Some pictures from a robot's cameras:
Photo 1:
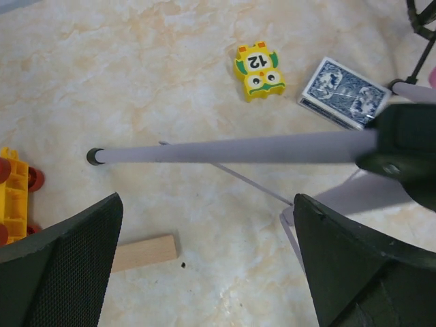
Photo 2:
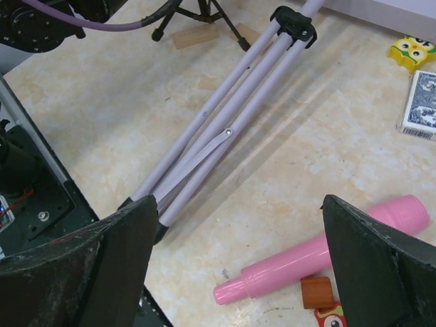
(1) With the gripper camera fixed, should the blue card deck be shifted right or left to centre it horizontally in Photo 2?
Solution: left
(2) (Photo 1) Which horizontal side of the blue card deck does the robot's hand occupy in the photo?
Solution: left
